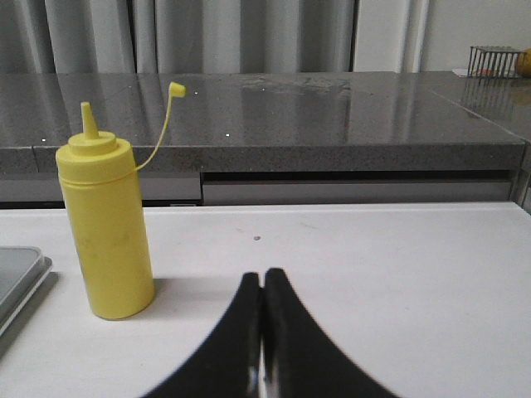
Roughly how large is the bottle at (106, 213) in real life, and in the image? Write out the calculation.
Physical span: about 20.2 cm
Endpoints: (82, 103), (129, 315)
Span in the image = sqrt((129 - 82)^2 + (315 - 103)^2) = 217 px
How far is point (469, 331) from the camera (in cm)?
37.7
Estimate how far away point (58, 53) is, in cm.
109.4
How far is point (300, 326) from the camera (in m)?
0.083
